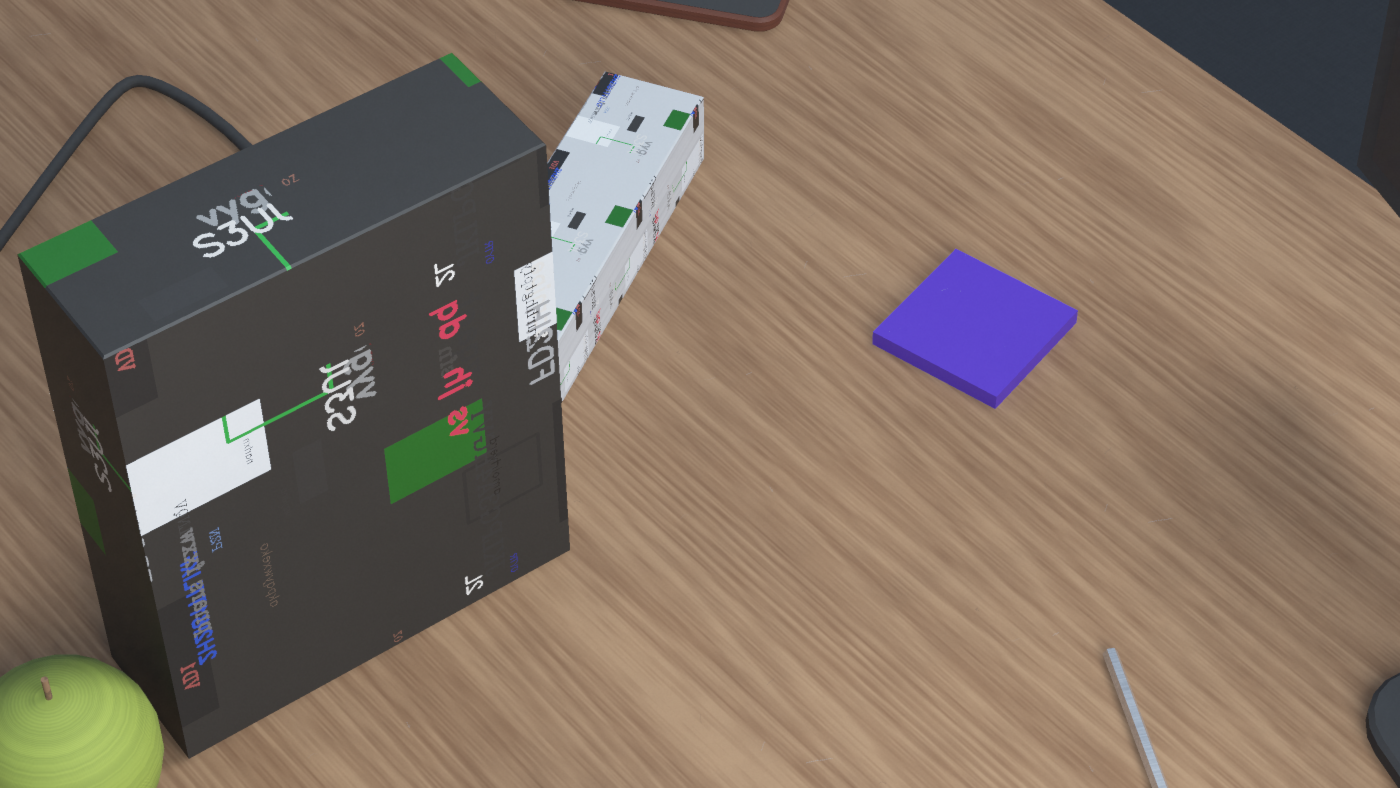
Operator: Who's farther from the camera here, the tile @ [975, 328] or the box @ [310, 396]?
Robot: tile
Operator: Find the distance between the box @ [310, 396] and the tile @ [975, 328]. I need it in feet. Roughly is fine. Digits only.
Robot: 1
Operator: Work out which of the spot at pixel [162, 660] and the spot at pixel [222, 140] is closer to the camera.
Robot: spot at pixel [162, 660]
Operator: So how far away from us is the spot at pixel [886, 488] in this picture (feet)? Roughly is fine. Digits only.
Robot: 4
Operator: Checking: how far is the spot at pixel [44, 443] from my camera right now (feet)? Roughly is fine. Digits only.
Robot: 4
Operator: Tell me by how much the spot at pixel [222, 61] is farther from the camera than the spot at pixel [1394, 735]. I need it in feet. Roughly is fine. Digits only.
Robot: 1
Operator: the depth at the spot at pixel [1286, 533] (feet)? Roughly is fine. Digits only.
Robot: 4
